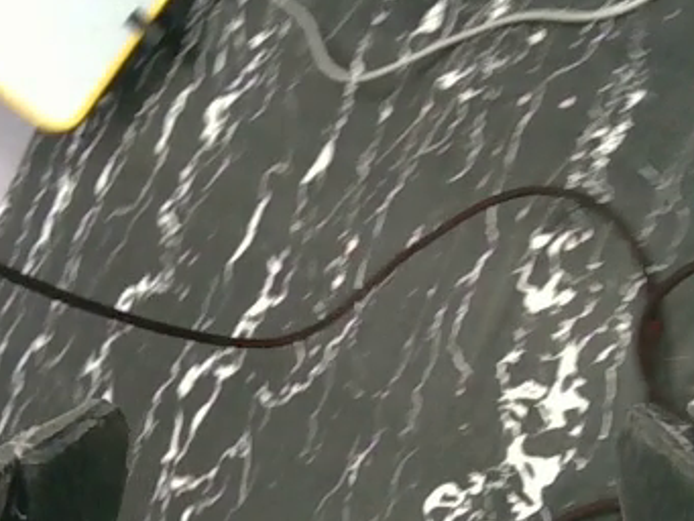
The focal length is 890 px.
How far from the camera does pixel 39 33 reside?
71.1 centimetres

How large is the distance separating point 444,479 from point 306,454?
0.096 meters

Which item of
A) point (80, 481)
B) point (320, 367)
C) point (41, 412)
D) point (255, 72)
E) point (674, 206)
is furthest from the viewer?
point (41, 412)

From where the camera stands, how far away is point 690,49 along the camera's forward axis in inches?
16.07

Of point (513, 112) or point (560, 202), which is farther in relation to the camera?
point (513, 112)

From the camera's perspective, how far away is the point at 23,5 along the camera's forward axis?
0.705 meters

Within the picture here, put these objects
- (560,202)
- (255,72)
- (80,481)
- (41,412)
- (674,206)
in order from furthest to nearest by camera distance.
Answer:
1. (41,412)
2. (255,72)
3. (560,202)
4. (674,206)
5. (80,481)

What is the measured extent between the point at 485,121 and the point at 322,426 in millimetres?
188

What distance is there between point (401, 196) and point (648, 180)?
147mm

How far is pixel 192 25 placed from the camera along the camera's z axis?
27.79 inches

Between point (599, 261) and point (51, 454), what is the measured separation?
1.069 feet

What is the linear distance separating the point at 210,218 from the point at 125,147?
0.479 feet

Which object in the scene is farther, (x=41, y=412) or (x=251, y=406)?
(x=41, y=412)

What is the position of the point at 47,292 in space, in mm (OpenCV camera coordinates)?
(-235, 26, 717)

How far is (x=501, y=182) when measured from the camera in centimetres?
45.7

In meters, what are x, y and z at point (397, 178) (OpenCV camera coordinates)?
(0.030, -0.046, 0.507)

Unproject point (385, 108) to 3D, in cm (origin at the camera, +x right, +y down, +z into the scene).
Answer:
(2.4, -9.0, 53.2)

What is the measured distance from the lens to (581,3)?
0.460 meters

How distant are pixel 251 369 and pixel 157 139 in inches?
9.19

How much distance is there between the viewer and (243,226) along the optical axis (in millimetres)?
588

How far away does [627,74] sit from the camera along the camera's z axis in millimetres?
427

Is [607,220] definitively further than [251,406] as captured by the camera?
No

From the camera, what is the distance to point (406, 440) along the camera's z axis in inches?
17.51
